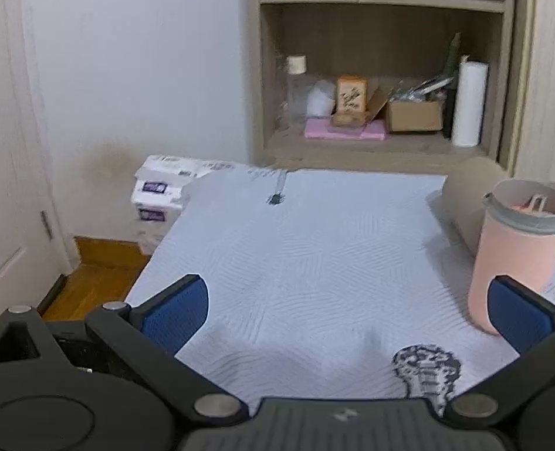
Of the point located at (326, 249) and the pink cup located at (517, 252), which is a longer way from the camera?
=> point located at (326, 249)
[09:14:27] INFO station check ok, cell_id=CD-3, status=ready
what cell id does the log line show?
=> CD-3
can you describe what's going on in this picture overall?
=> a dark gripper with blue pads reaches over a white tabletop in a room. there's a pale pink container on the right and a black and white patterned item near the front. behind the table is a wooden shelf holding assorted things, and some white packages sit off to the left.
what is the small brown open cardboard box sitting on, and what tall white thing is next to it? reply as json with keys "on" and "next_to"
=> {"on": "wooden shelf", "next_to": "white roll"}
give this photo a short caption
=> gripper over a white table
